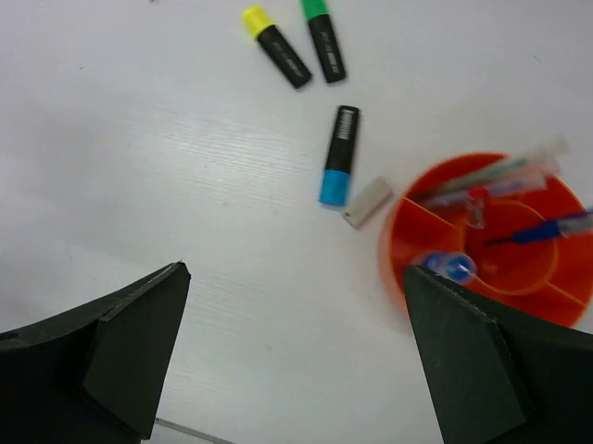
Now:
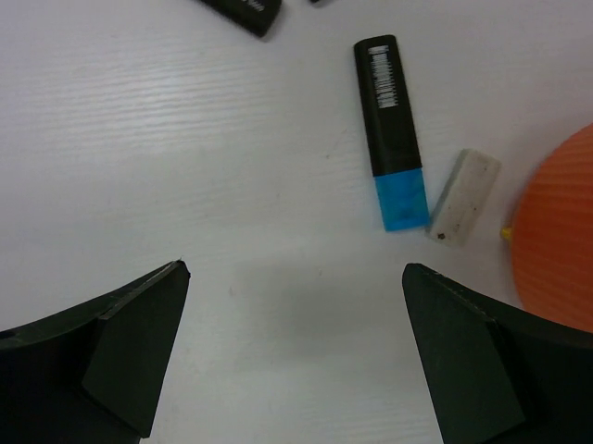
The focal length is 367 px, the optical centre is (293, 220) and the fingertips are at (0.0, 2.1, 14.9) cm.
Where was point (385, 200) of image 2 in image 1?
[325, 184]
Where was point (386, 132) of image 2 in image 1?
[336, 150]
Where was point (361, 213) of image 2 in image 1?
[311, 190]
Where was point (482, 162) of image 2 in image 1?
[383, 184]
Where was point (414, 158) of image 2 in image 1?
[346, 168]
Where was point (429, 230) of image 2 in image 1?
[342, 209]
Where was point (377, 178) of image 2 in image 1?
[325, 171]
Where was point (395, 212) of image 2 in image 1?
[328, 192]
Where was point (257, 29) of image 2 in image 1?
[294, 83]
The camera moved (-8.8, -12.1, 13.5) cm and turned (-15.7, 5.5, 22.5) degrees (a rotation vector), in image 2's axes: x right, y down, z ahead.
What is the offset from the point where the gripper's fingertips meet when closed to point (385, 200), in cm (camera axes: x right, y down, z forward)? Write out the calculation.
Match in image 1: (325, 184)
Lens distortion: small
Without the rotation = (325, 184) rotated by (15.7, -5.5, -22.5) degrees = (254, 76)
Shift in x = 254 - 385 = -131 px
Pixels from centre = 254 - 293 = -39 px
Depth = (focal length * move right - pixels from centre * move ahead) / shift = (367 * (-8.8) - (-39) * 13.5) / (-131) = (-3229.6 - (-526.5)) / (-131) = -2703.1 / (-131) = 20.6 cm
Right of the camera = (x - centre x) * depth / focal length = (385 - 293) * 20.6 / 367 = 5.2 cm
Down from the camera = (y - centre y) * depth / focal length = (200 - 220) * 20.6 / 367 = -1.1 cm
From the fingertips = (right, down, depth) - fingertips = (5.2, -1.1, 20.6) - (0.0, 2.1, 14.9) = (5.2, -3.2, 5.7) cm
Between the fingers? no
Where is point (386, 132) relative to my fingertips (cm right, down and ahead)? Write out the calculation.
Match in image 1: (336, 150)
Lens distortion: small
Without the rotation = (336, 150) rotated by (15.7, -5.5, -22.5) degrees = (250, 34)
Shift in x = 250 - 386 = -136 px
Pixels from centre = 250 - 293 = -43 px
Depth = (focal length * move right - pixels from centre * move ahead) / shift = (367 * (-8.8) - (-43) * 13.5) / (-136) = (-3229.6 - (-580.5)) / (-136) = -2649.1 / (-136) = 19.5 cm
Right of the camera = (x - centre x) * depth / focal length = (386 - 293) * 19.5 / 367 = 4.9 cm
Down from the camera = (y - centre y) * depth / focal length = (132 - 220) * 19.5 / 367 = -4.7 cm
From the fingertips = (right, down, depth) - fingertips = (4.9, -4.7, 19.5) - (0.0, 2.1, 14.9) = (4.9, -6.8, 4.6) cm
Between the fingers? no
